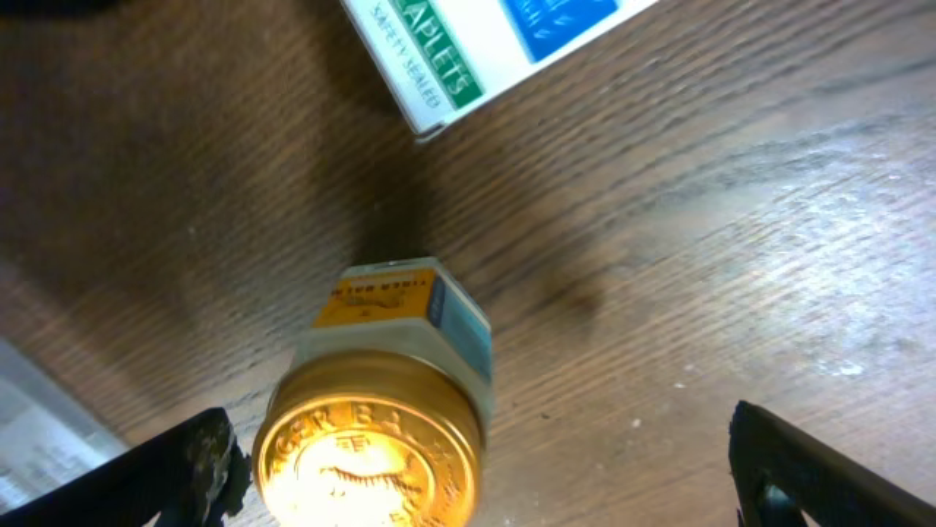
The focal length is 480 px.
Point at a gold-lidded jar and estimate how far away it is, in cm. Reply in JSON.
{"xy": [370, 438], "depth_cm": 7.4}
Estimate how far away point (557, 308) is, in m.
0.123
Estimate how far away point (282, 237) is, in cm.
11.7
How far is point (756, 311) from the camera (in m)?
0.122
